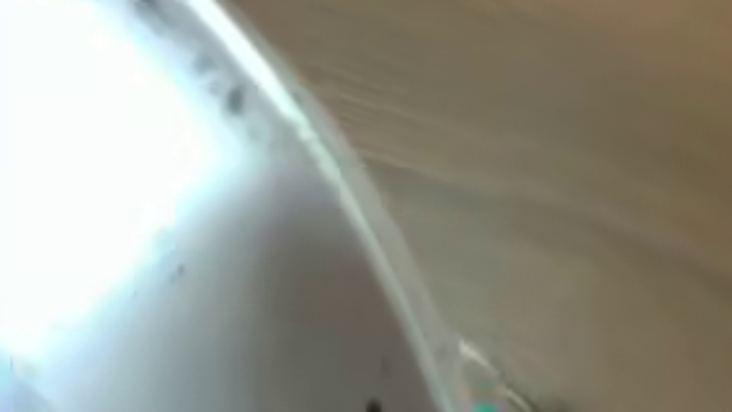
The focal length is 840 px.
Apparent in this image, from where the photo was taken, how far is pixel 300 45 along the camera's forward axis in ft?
1.17

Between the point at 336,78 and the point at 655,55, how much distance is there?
0.487ft

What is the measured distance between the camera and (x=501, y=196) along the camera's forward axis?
13.81 inches

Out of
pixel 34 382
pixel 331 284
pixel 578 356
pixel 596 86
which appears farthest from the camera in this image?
pixel 596 86

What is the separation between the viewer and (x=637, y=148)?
0.37 m

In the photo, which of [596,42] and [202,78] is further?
[596,42]

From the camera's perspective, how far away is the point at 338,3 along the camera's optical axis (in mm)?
363

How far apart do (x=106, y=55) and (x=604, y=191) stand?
28.4cm

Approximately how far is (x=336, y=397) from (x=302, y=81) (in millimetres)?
261

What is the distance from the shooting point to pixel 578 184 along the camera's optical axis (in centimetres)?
35.8

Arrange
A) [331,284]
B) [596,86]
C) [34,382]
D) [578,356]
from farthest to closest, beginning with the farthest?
1. [596,86]
2. [578,356]
3. [34,382]
4. [331,284]

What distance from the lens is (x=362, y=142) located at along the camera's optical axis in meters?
0.35

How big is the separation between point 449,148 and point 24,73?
25.2cm

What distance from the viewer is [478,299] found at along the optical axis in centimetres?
33.7

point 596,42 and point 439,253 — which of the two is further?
point 596,42

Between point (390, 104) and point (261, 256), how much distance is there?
257 millimetres

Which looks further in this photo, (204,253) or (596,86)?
(596,86)

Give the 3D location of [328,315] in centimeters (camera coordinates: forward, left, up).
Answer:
(10.1, 0.4, -1.3)

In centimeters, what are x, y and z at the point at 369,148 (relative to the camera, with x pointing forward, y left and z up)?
(34.8, -0.3, 2.3)

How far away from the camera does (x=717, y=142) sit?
1.225 feet

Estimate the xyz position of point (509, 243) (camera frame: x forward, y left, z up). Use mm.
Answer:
(346, -60, -16)

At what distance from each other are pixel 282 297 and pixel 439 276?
0.783ft

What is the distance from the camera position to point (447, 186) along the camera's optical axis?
34.9cm
